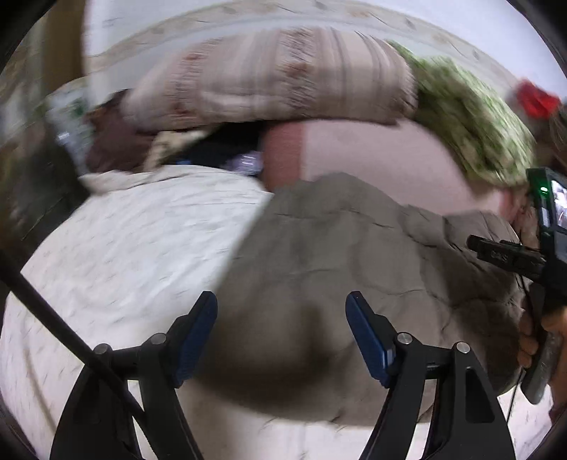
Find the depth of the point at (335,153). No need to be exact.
44 centimeters
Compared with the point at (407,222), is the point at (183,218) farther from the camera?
Yes
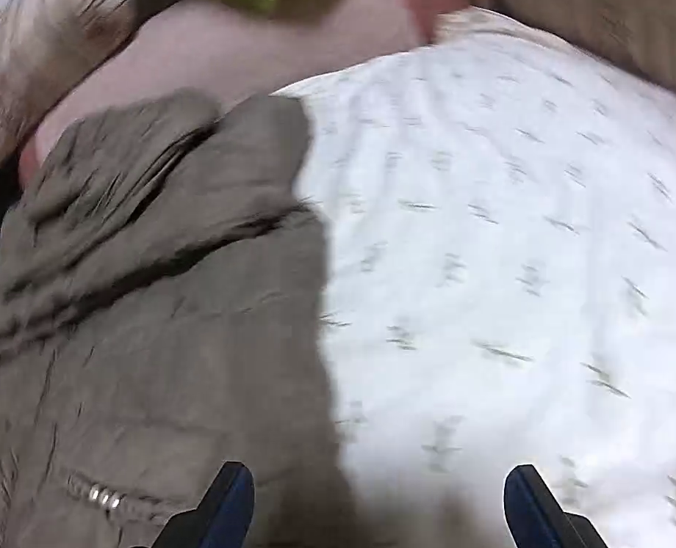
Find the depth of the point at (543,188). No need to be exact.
28 centimeters
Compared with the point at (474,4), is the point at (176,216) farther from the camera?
No
